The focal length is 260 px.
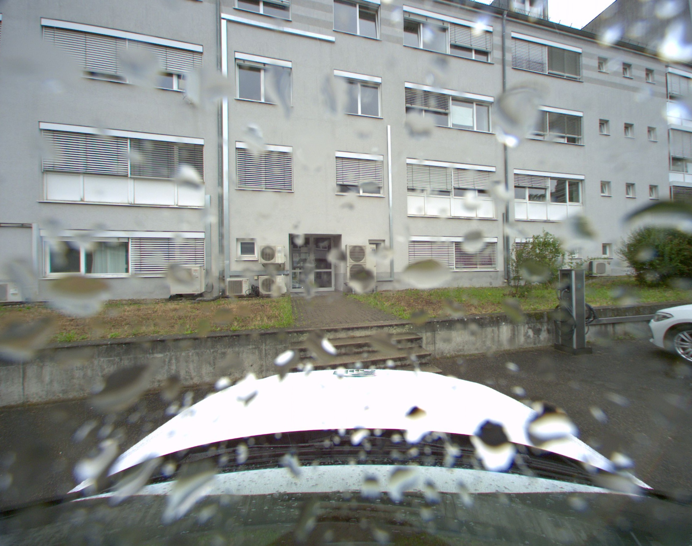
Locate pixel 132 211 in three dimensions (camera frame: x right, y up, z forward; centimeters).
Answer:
(-676, 183, 802)

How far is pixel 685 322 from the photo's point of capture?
161 inches

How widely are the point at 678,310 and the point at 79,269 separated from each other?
52.1 feet

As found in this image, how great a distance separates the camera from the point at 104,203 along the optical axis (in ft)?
26.3

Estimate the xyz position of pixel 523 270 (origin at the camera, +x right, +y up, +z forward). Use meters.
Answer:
(4.59, 0.03, 6.88)

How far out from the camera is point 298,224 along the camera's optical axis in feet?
30.3

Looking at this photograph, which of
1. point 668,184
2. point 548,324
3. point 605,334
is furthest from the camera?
point 668,184

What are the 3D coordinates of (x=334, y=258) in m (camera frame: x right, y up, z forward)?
(-0.73, 0.56, 11.26)

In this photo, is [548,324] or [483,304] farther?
[483,304]

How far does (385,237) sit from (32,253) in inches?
427

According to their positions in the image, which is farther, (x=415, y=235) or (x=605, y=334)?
(x=415, y=235)

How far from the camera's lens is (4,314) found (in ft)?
18.9

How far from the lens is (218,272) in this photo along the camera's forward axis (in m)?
8.59

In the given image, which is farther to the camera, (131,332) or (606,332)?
(606,332)

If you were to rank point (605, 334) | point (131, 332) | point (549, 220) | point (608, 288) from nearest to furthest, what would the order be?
1. point (131, 332)
2. point (605, 334)
3. point (608, 288)
4. point (549, 220)

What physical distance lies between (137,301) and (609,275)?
18913mm

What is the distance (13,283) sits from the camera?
707 cm

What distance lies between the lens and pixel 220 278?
8.50 meters

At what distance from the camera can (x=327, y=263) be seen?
1387cm

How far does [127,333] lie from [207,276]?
5.00 m

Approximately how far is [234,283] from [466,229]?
9246 mm

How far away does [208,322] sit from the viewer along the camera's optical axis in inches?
173

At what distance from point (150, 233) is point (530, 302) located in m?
10.8
